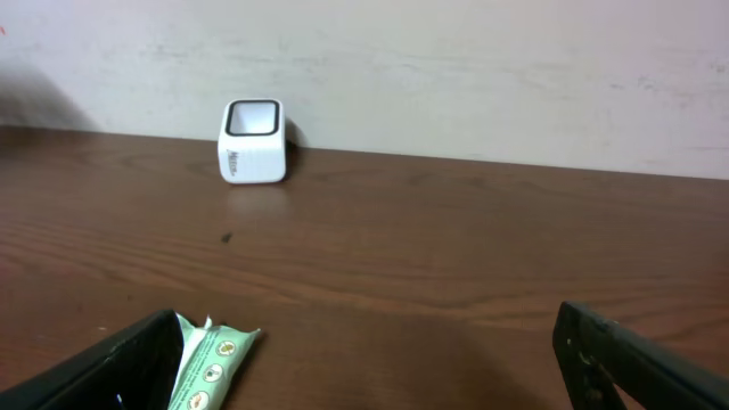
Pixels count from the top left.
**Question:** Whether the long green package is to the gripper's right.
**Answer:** no

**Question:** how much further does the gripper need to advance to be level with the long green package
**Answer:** Roughly 11.4 centimetres.

